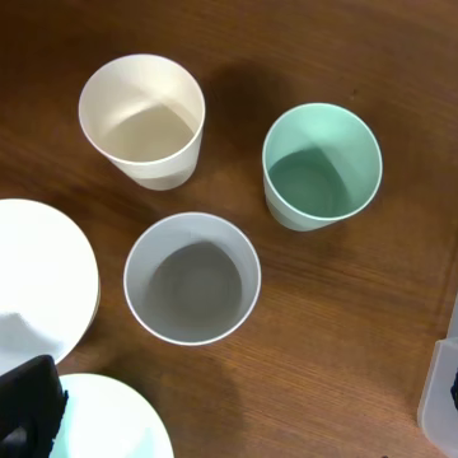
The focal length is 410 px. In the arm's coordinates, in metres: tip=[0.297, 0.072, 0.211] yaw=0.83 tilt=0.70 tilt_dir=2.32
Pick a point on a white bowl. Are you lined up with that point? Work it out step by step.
White bowl: at (0, 294)
Going straight down, the gripper lands at: (241, 346)
Offset right in the image ≈ -0.181 m
Offset up in the image ≈ 0.035 m
Image right, in the arm's axes = (cos(yaw), sin(yaw)) = (cos(0.83), sin(0.83)) = (0.675, 0.738)
Image up, in the arm's axes = (-sin(yaw), cos(yaw)) = (-0.738, 0.675)
Move = offset right * image right + offset up * image up = -0.181 * (0.675, 0.738) + 0.035 * (-0.738, 0.675) = (-0.148, -0.110) m
New position = tip + move = (0.297, 0.072) + (-0.148, -0.110) = (0.149, -0.038) m
Distance to move = sqrt((-0.148)^2 + (-0.110)^2) = 0.184 m
Lined up (within 0.02 m)? 0.184 >= 0.02, so no
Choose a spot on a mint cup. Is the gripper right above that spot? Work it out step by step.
Mint cup: at (322, 166)
Going straight down, the gripper lands at: (241, 346)
Offset right in the image ≈ 0.062 m
Offset up in the image ≈ 0.142 m
Image right, in the arm's axes = (cos(yaw), sin(yaw)) = (cos(0.83), sin(0.83)) = (0.675, 0.738)
Image up, in the arm's axes = (-sin(yaw), cos(yaw)) = (-0.738, 0.675)
Move = offset right * image right + offset up * image up = 0.062 * (0.675, 0.738) + 0.142 * (-0.738, 0.675) = (-0.063, 0.142) m
New position = tip + move = (0.297, 0.072) + (-0.063, 0.142) = (0.234, 0.214) m
Distance to move = sqrt((-0.063)^2 + 0.142^2) = 0.155 m
Lined up (within 0.02 m)? 0.155 >= 0.02, so no
